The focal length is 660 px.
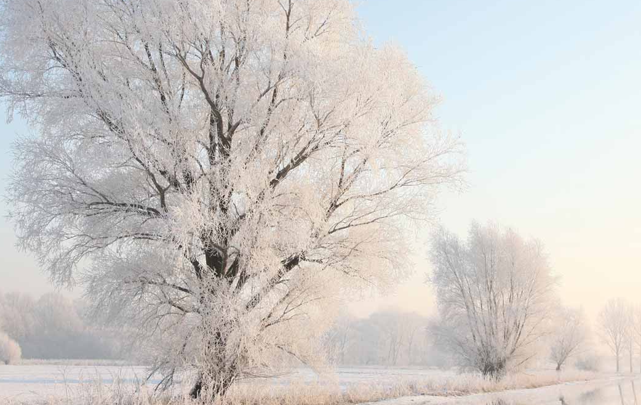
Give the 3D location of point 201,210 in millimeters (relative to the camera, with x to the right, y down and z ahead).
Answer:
(-2499, 156, 14019)

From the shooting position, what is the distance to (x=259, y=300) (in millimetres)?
15622

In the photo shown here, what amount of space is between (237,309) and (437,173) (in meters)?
6.14

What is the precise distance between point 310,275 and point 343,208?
6.36 ft

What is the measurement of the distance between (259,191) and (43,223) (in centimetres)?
490

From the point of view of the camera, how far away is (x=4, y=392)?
67.2ft

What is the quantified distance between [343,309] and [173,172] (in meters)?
5.68

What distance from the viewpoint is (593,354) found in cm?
6940

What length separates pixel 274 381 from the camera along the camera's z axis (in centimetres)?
1719

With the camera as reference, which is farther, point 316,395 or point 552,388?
point 552,388

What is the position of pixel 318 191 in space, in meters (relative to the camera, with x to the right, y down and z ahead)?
(-0.05, -0.28, 15.84)

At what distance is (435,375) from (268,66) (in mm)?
33604

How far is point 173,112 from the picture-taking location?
1461cm

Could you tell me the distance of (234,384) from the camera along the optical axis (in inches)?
632

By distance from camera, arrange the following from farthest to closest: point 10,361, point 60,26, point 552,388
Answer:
1. point 10,361
2. point 552,388
3. point 60,26

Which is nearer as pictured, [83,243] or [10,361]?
[83,243]

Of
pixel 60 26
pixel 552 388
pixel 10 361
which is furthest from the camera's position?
pixel 10 361

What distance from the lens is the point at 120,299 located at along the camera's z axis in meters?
15.5

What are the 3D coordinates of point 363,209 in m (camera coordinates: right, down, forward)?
(1.09, 0.18, 16.60)

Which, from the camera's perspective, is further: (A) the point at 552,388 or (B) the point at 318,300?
(A) the point at 552,388

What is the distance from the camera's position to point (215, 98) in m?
15.3

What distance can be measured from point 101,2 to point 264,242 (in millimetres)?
6741

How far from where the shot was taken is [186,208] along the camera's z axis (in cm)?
1327
